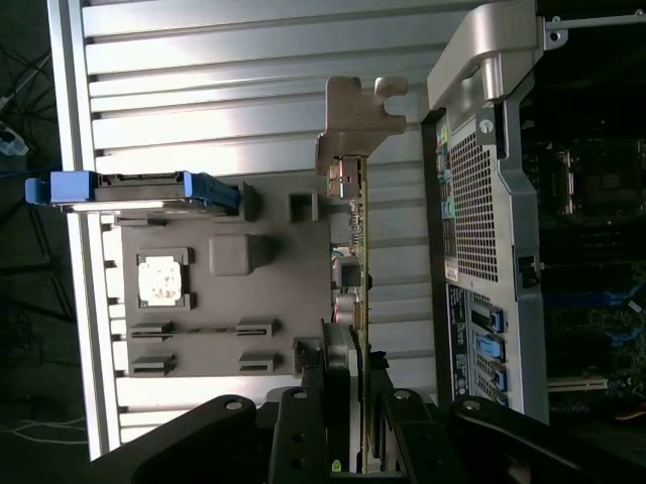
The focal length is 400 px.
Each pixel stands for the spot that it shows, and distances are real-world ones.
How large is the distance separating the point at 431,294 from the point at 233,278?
20.7 centimetres

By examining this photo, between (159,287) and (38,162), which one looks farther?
(38,162)

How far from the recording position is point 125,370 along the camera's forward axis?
433mm

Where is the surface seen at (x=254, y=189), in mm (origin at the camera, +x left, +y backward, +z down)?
(70, -415, -60)

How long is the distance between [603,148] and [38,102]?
1530 millimetres

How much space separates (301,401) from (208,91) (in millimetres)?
392

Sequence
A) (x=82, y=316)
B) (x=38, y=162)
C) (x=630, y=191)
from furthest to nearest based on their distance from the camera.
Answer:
(x=38, y=162) > (x=82, y=316) > (x=630, y=191)

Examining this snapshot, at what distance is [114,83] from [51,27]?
0.090m

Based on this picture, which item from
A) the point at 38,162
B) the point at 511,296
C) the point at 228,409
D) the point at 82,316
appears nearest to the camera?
the point at 228,409

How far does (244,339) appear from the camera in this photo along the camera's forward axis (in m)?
0.416

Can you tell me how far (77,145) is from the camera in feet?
1.394

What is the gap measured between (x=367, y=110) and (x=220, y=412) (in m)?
0.096

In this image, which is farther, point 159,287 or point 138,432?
point 138,432

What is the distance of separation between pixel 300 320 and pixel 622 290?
324 millimetres

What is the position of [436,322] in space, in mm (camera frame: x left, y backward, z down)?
(-116, -400, 76)

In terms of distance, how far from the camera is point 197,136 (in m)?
0.420

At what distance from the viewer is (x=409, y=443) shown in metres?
0.083

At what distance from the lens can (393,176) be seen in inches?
16.22

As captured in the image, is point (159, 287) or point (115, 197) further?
point (159, 287)

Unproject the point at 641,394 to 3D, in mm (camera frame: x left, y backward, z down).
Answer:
(-320, -394, 148)

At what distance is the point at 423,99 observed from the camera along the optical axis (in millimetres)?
381

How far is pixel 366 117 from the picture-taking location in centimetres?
12.4

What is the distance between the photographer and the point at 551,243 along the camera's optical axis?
1.279 ft
